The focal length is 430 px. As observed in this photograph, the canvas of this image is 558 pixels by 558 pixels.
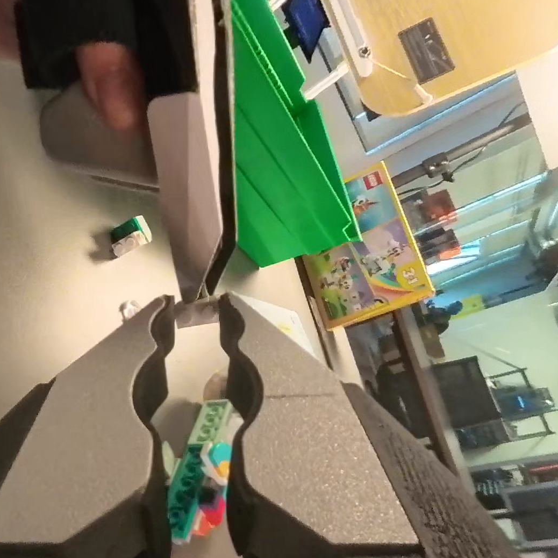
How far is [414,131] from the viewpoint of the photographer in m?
5.344

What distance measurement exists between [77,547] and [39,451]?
21mm

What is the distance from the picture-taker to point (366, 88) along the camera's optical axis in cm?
58.6

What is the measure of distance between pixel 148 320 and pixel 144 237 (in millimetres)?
141

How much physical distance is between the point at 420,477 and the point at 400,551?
1.5 centimetres

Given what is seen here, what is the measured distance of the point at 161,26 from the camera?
12.0 centimetres

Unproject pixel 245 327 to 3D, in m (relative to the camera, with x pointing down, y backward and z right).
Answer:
(0.014, -0.114, -0.010)

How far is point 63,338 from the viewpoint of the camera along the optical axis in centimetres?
17.7

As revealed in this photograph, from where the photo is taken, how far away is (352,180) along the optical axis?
654mm

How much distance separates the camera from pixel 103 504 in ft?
0.200

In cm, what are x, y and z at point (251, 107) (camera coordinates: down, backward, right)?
(-10.7, -30.1, -2.3)

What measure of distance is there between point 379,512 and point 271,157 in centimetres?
30.0

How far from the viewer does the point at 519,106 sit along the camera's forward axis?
0.821 metres

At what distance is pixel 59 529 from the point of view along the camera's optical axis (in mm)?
56

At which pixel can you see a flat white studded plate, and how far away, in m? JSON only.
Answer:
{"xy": [195, 314], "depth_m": 0.146}
